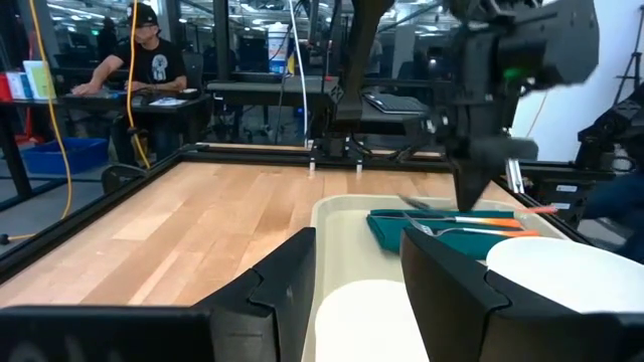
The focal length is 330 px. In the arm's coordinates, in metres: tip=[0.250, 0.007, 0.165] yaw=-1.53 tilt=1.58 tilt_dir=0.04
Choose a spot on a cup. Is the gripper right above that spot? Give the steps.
Cup: pixel (363, 322)
Going straight down, the gripper lands: below the image
Error right in the image ≈ 0.019 m
Error up in the image ≈ 0.067 m
Image right, in the arm's axes = (cos(yaw), sin(yaw)) = (cos(-1.53), sin(-1.53)) = (0.041, -0.999)
Image up, in the arm's axes = (-sin(yaw), cos(yaw)) = (0.999, 0.041)
Move = error right × image right + error up × image up = 0.019 × (0.041, -0.999) + 0.067 × (0.999, 0.041) = (0.068, -0.016) m
New position = tip + move = (0.250, 0.007) + (0.068, -0.016) = (0.318, -0.009) m
Length of the move = √(0.068² + (-0.016)²) = 0.070 m
Lined up (within 0.02 m)? 0.070 ≥ 0.02, so no
